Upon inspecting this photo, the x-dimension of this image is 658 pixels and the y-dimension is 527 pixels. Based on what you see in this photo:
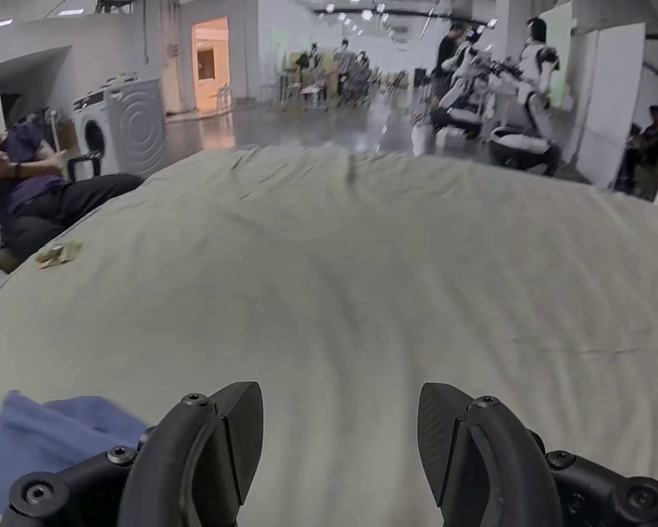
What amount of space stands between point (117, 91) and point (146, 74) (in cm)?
534.8

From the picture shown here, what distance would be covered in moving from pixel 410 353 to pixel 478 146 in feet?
11.611

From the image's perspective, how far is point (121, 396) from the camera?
9.34 inches

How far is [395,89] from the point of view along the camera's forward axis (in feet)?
18.416

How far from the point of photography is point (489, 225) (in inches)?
20.17

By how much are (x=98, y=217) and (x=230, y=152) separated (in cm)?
50.9

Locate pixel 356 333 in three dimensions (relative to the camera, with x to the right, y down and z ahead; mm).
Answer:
(29, 76, 314)

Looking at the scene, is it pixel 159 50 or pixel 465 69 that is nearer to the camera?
pixel 465 69

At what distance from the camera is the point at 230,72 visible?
566.4 centimetres

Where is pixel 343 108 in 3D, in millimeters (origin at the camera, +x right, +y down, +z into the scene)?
(261, -2947, 5133)

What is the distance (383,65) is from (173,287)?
266.88 inches

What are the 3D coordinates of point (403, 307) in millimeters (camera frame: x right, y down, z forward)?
(88, 53, 344)

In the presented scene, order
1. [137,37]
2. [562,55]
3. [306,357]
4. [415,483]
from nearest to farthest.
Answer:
[415,483] < [306,357] < [562,55] < [137,37]

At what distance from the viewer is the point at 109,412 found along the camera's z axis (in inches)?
8.46

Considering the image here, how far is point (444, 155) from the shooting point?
274.9 cm

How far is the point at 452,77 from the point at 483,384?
4.200 meters

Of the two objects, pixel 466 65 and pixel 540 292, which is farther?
pixel 466 65

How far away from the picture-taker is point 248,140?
346.5 centimetres

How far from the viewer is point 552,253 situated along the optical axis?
0.438m

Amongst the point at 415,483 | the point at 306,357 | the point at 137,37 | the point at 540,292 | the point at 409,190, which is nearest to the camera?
the point at 415,483

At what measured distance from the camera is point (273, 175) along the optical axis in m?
0.726

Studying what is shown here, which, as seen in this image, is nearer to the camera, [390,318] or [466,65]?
[390,318]

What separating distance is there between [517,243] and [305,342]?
0.412 m
